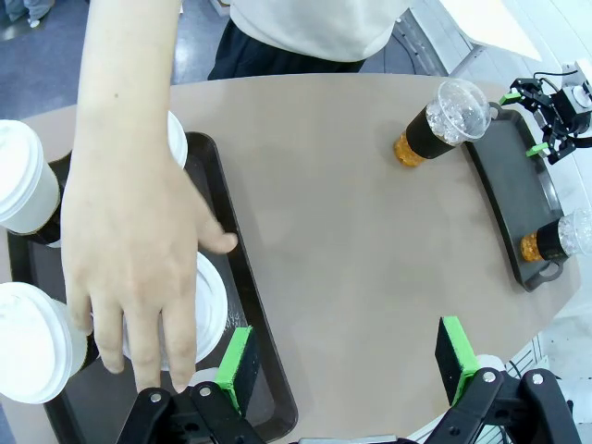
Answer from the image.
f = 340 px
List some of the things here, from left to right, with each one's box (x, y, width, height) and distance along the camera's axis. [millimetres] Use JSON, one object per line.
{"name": "white lidded paper cup", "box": [0, 282, 88, 122], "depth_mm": 168}
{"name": "white lidded paper cup", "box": [0, 120, 60, 114], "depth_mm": 196}
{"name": "black rectangular tray", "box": [8, 133, 289, 311], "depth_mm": 301}
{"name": "black rectangular tray", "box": [466, 104, 97, 187], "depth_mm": 626}

